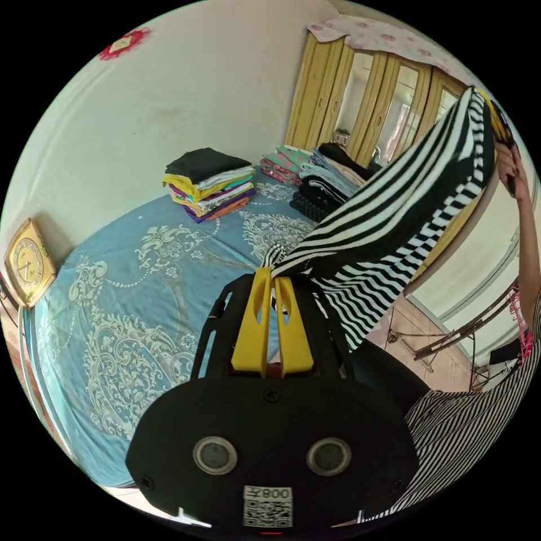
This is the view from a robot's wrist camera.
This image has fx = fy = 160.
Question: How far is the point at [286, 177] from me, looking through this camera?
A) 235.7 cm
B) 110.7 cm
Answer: B)

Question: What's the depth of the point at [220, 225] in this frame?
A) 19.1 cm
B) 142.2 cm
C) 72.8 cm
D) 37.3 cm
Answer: C)

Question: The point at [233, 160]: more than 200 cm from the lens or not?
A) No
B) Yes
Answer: A)

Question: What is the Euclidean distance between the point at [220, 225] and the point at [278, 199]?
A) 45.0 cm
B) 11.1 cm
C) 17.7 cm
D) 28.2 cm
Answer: A)

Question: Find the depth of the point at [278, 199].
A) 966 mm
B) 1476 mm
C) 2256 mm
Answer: A)

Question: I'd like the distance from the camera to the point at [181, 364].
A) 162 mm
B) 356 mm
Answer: B)

